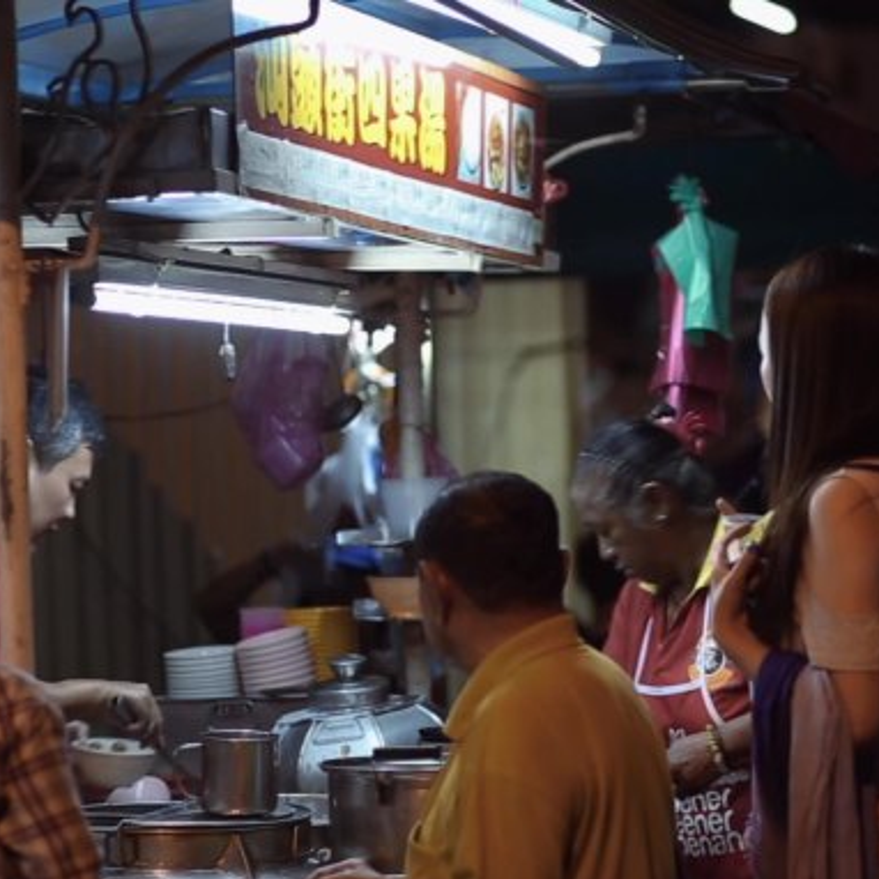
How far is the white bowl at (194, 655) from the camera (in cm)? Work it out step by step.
Opposite edges: (163, 654), (234, 653)
Physical size ≈ 21.1 cm
Apparent size = √((234 − 163)² + (654 − 653)²) = 71 px
Focal length ≈ 2430 px
Distance from the camera = focal length × physical size / apparent size = 2430 × 21.1 / 71 = 722.2 cm
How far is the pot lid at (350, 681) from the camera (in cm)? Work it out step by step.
Opposite edges: (313, 690), (389, 690)
Physical size ≈ 20.5 cm
Apparent size = 389 − 313 = 76 px
Distance from the camera = focal length × physical size / apparent size = 2430 × 20.5 / 76 = 655.5 cm
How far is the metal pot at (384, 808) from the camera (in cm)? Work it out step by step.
Opposite edges: (386, 748), (386, 873)
Physical size ≈ 26.2 cm
Apparent size = 873 − 748 = 125 px
Distance from the camera = focal length × physical size / apparent size = 2430 × 26.2 / 125 = 509.3 cm
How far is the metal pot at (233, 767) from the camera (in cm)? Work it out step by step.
Opposite edges: (238, 728), (238, 816)
Physical size ≈ 18.8 cm
Apparent size = 816 − 728 = 88 px
Distance from the camera = focal length × physical size / apparent size = 2430 × 18.8 / 88 = 519.1 cm
